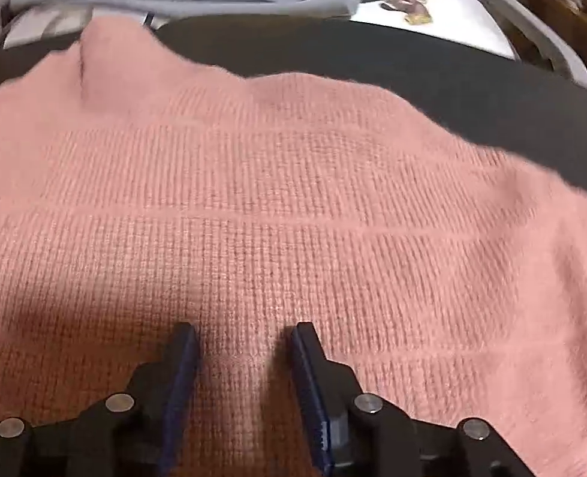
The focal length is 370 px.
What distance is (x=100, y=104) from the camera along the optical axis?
18.2 centimetres

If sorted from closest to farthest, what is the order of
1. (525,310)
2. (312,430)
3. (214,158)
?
1. (312,430)
2. (525,310)
3. (214,158)

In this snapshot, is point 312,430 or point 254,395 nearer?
point 312,430

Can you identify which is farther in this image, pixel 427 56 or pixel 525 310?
pixel 427 56

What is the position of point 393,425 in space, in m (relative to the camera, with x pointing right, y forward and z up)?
(0.023, 0.073, -0.041)

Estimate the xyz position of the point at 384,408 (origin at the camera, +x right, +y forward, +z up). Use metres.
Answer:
(0.022, 0.079, -0.039)

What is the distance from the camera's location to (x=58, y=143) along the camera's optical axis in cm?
16.3

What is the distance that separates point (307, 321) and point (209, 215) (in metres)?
0.058

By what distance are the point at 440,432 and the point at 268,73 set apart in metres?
0.230

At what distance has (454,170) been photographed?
182mm

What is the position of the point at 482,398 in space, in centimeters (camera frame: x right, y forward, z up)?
(6.9, 11.2, -5.6)

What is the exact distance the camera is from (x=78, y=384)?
10.2cm

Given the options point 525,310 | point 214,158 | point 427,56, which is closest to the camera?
point 525,310

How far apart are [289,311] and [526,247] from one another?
0.390 feet

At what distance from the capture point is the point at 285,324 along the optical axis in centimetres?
12.6

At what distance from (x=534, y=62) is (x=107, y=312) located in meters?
0.776

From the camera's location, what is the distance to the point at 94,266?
0.126m

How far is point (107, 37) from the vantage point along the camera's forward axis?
0.644 feet

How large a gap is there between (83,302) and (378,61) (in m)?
0.259

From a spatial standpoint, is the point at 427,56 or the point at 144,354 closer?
the point at 144,354

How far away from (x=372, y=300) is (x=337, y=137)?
87mm

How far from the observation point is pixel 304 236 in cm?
14.6

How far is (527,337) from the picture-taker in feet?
0.422
